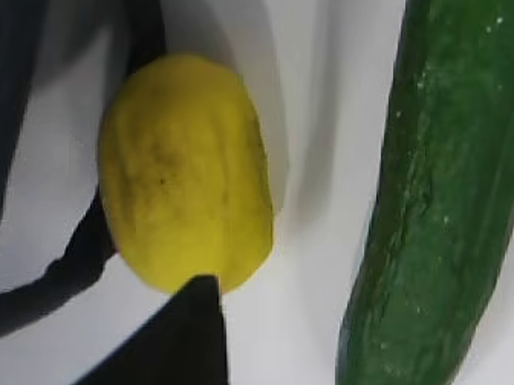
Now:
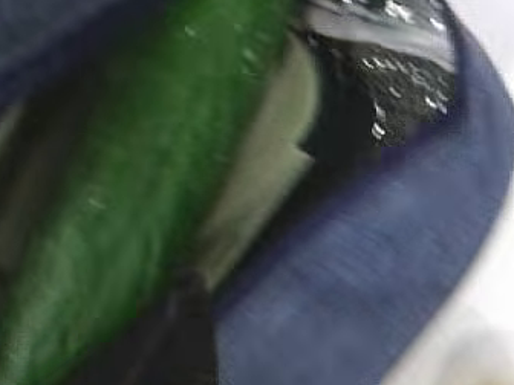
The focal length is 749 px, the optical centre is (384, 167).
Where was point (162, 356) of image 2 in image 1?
on the gripper
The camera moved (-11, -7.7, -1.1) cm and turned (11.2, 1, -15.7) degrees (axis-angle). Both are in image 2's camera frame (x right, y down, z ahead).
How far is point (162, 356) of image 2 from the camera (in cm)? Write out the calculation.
In image 1: it moves with the camera, so can't triangulate
Depth by eye ≈ 9.4 cm
